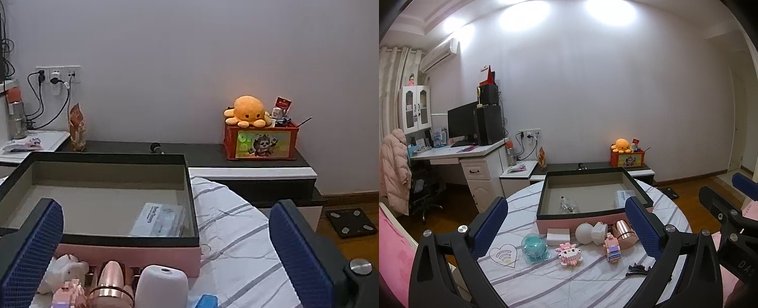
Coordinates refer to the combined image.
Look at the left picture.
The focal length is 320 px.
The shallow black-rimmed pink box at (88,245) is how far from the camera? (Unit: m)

That's 0.327 m.

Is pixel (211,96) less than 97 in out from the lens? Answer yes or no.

yes

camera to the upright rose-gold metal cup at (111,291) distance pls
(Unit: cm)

I'd estimate 27.9 cm.

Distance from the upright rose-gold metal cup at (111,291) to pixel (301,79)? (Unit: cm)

Just about 150.0 cm.

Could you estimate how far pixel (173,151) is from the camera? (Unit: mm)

Depth: 1499 mm.

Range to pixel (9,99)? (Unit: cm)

It's 137.6 cm away.

